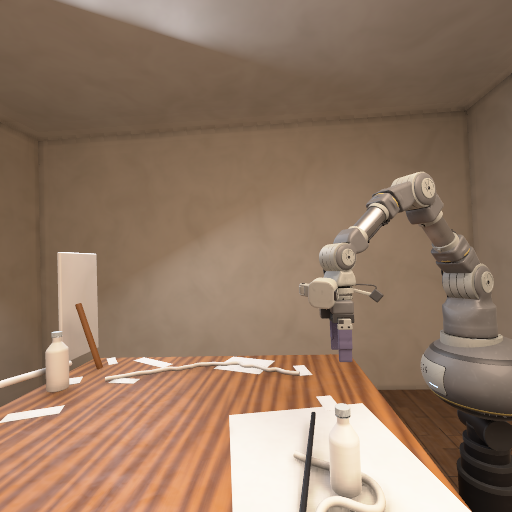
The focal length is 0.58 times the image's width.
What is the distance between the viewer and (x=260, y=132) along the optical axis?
9.728ft

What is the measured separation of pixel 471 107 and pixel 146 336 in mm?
3700

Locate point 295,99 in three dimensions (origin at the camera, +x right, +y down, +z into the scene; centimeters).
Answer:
(32.6, -129.3, 252.3)

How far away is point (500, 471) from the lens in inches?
35.17

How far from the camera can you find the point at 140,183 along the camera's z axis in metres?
3.045

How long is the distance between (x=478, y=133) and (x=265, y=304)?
7.936 feet

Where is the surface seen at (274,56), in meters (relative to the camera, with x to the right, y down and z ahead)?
(0.120, -1.299, 1.989)

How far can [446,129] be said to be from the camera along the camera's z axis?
2.833 metres

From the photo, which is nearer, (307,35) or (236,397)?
(236,397)

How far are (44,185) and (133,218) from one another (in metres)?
1.007

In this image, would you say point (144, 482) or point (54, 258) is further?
point (54, 258)

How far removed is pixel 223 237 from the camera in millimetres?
2969

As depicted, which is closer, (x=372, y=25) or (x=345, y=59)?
(x=372, y=25)

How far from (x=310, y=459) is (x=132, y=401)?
2.186 ft

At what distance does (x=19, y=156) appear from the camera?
2904 mm

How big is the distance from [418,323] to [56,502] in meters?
2.911

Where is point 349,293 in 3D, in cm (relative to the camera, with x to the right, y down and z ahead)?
(22.1, 8.9, 72.1)

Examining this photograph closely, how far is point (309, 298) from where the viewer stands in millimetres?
704

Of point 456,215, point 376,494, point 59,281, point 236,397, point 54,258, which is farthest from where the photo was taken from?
point 54,258

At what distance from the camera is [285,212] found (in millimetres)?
2928

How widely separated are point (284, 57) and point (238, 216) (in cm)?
137.6

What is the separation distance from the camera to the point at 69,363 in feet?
4.328

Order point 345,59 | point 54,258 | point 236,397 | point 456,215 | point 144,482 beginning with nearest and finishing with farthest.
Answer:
point 144,482
point 236,397
point 345,59
point 456,215
point 54,258
